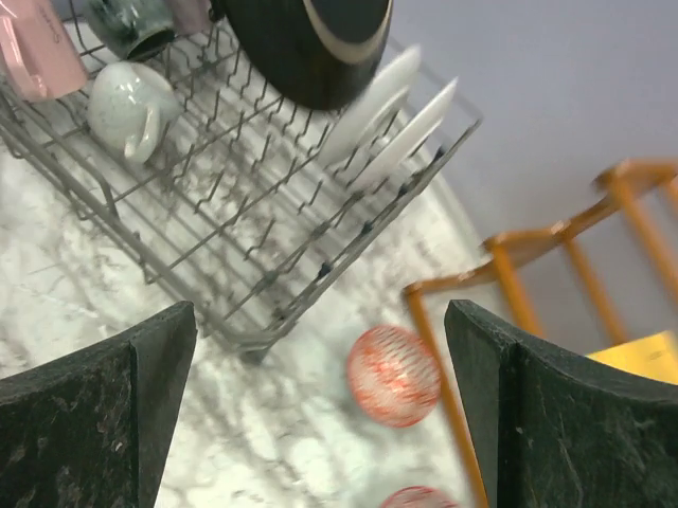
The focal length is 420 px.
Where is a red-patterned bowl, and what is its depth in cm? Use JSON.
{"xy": [394, 373], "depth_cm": 53.8}
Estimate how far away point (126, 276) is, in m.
0.50
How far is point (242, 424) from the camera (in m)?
0.47
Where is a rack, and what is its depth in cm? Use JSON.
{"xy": [231, 219], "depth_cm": 56.9}
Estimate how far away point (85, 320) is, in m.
0.46
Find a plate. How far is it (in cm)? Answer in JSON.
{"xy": [385, 95], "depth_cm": 48.7}
